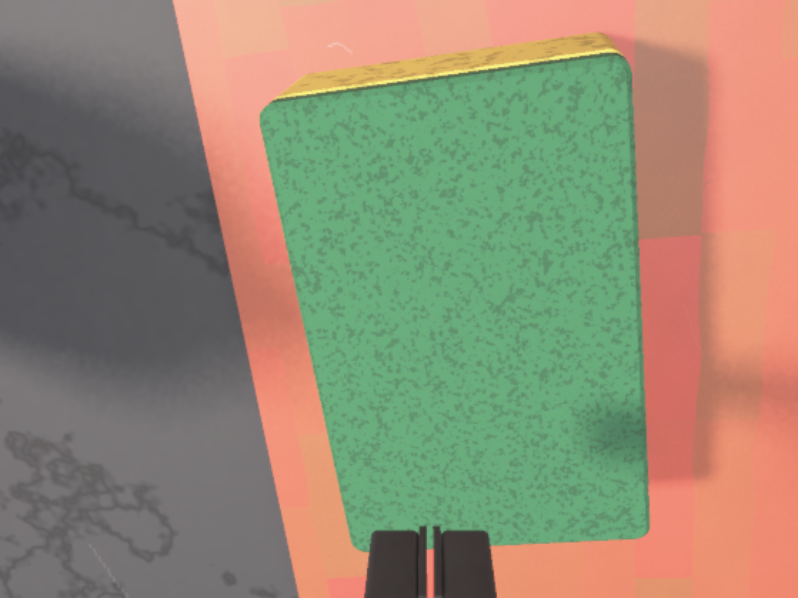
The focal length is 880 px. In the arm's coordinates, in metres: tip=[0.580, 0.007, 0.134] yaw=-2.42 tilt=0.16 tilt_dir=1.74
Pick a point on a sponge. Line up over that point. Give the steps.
Sponge: at (473, 287)
Where the gripper would land: (452, 378)
Error right in the picture ≈ 0.004 m
Error up in the picture ≈ 0.019 m
Picture right, in the arm's axes = (cos(yaw), sin(yaw)) = (cos(-2.42), sin(-2.42)) = (-0.751, -0.661)
Picture up, in the arm's axes = (-sin(yaw), cos(yaw)) = (0.661, -0.751)
Move = error right × picture right + error up × picture up = 0.004 × (-0.751, -0.661) + 0.019 × (0.661, -0.751) = (0.010, -0.017) m
Goal = tip + move = (0.580, 0.007) + (0.010, -0.017) = (0.590, -0.010) m
Distance to move = √(0.010² + (-0.017)²) = 0.01972 m
Lined up before moving (within 0.02 m)? 0.01972 < 0.02, so yes
